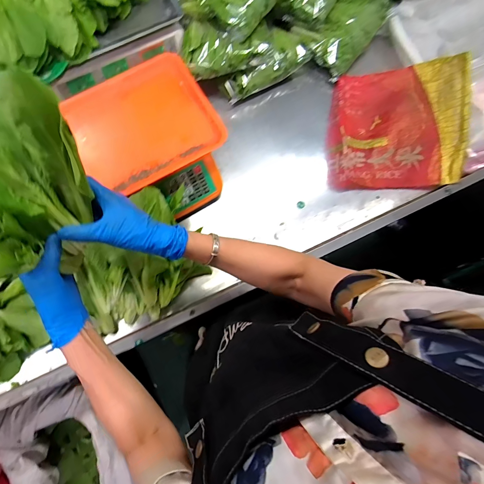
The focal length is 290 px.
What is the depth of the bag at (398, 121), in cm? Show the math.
Edge pixels: (328, 121), (469, 121)
Actual size: about 31.0 cm
Apparent size = 469 - 328 = 141 px
Distance = focal length * actual size / apparent size = 290 * 31.0 / 141 = 63.8 cm
